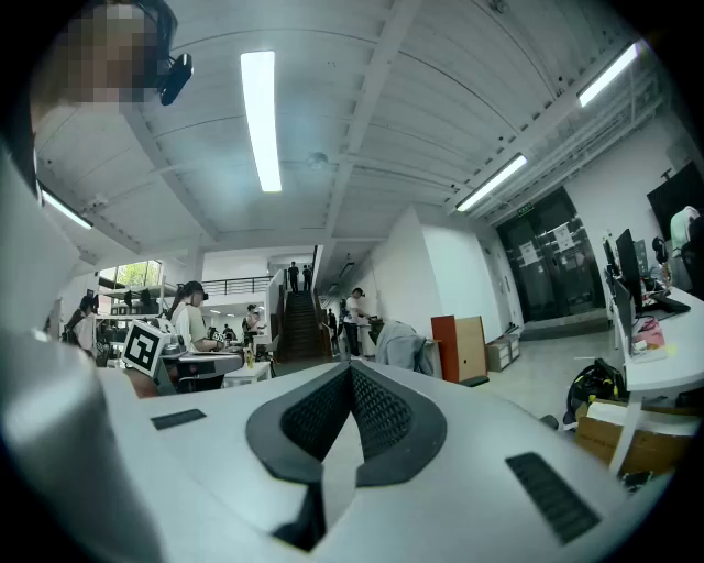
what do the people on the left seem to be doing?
they seem to be working at tables or stations in a workshop-like space.
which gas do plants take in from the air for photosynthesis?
carbon dioxide
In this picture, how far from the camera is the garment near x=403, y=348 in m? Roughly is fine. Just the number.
0.5
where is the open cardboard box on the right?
on the floor under the white desk
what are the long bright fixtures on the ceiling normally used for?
they're used to light up the room.
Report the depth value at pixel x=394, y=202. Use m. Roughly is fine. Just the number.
2.6
